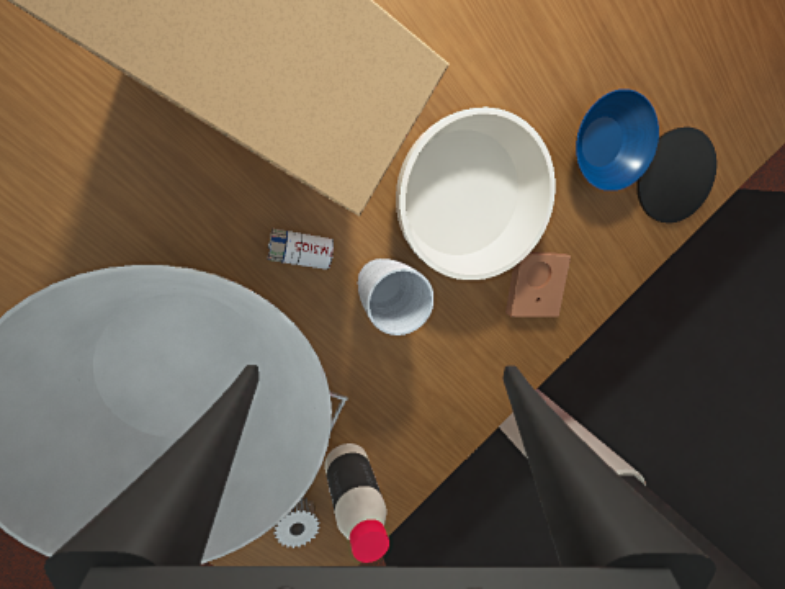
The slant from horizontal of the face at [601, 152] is 0°.
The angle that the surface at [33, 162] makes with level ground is 0°.
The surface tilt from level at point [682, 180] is 0°.
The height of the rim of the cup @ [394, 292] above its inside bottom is 63 mm.
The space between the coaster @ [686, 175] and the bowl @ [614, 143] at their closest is 21 mm.
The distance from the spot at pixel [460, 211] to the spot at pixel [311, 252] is 142 mm.
